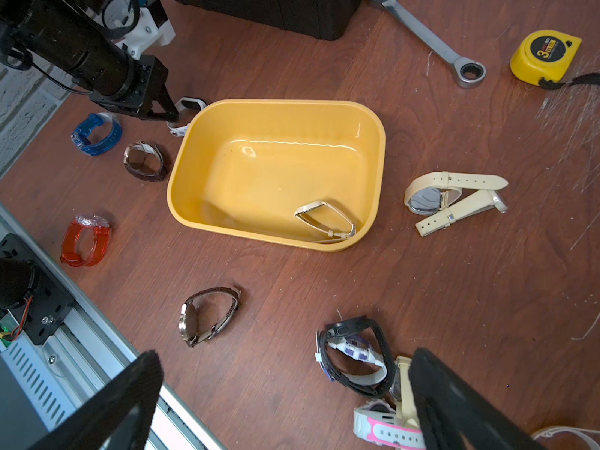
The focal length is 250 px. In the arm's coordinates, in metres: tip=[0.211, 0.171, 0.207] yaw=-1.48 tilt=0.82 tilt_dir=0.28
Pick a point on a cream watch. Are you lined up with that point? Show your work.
Cream watch: at (424, 201)
Where the gripper would land, going straight down: (322, 336)
Gap right in the image ≈ 0.116 m
Gap up in the image ≈ 0.132 m
Image right, in the arm's axes = (cos(yaw), sin(yaw)) = (cos(-1.48), sin(-1.48)) = (0.091, -0.996)
Image up, in the arm's axes = (-sin(yaw), cos(yaw)) = (0.996, 0.091)
Move = gap right × image right + gap up × image up = 0.116 × (0.091, -0.996) + 0.132 × (0.996, 0.091) = (0.142, -0.104) m
Target = tip + move = (0.211, 0.171) + (0.142, -0.104) = (0.353, 0.067) m
Length of the move = √(0.142² + (-0.104)²) = 0.176 m
Lined up (within 0.02 m)? 0.176 ≥ 0.02, so no
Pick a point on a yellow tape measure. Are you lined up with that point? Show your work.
Yellow tape measure: at (544, 54)
Where the gripper would land, going straight down: (322, 336)
Gap right in the image ≈ 0.267 m
Gap up in the image ≈ 0.288 m
Image right, in the arm's axes = (cos(yaw), sin(yaw)) = (cos(-1.48), sin(-1.48)) = (0.091, -0.996)
Image up, in the arm's axes = (-sin(yaw), cos(yaw)) = (0.996, 0.091)
Move = gap right × image right + gap up × image up = 0.267 × (0.091, -0.996) + 0.288 × (0.996, 0.091) = (0.311, -0.240) m
Target = tip + move = (0.211, 0.171) + (0.311, -0.240) = (0.522, -0.069) m
Length of the move = √(0.311² + (-0.240)²) = 0.393 m
Lined up (within 0.02 m)? 0.393 ≥ 0.02, so no
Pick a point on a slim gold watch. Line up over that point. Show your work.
Slim gold watch: at (309, 207)
Where the gripper would land, going straight down: (322, 336)
Gap right in the image ≈ -0.014 m
Gap up in the image ≈ 0.137 m
Image right, in the arm's axes = (cos(yaw), sin(yaw)) = (cos(-1.48), sin(-1.48)) = (0.091, -0.996)
Image up, in the arm's axes = (-sin(yaw), cos(yaw)) = (0.996, 0.091)
Move = gap right × image right + gap up × image up = -0.014 × (0.091, -0.996) + 0.137 × (0.996, 0.091) = (0.135, 0.026) m
Target = tip + move = (0.211, 0.171) + (0.135, 0.026) = (0.346, 0.197) m
Length of the move = √(0.135² + 0.026²) = 0.137 m
Lined up before the move (within 0.02 m)? 0.137 ≥ 0.02, so no
